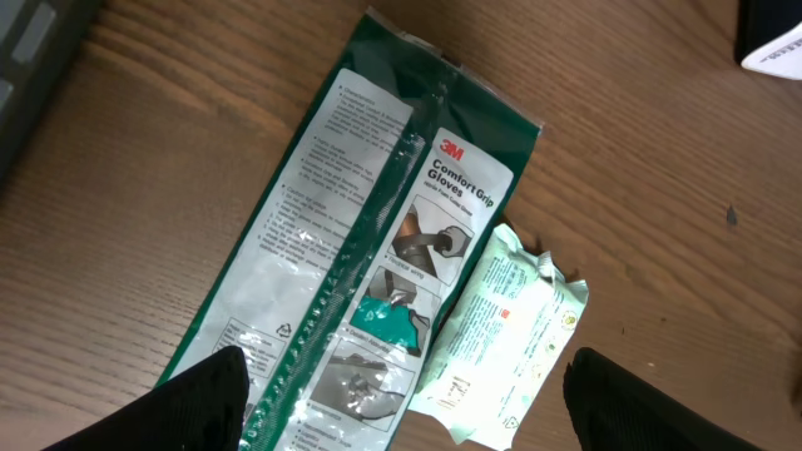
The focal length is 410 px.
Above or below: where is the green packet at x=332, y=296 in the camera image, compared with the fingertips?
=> above
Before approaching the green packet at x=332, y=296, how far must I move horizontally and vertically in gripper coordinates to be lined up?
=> 1.6in left, 2.7in down
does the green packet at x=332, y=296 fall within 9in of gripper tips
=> yes
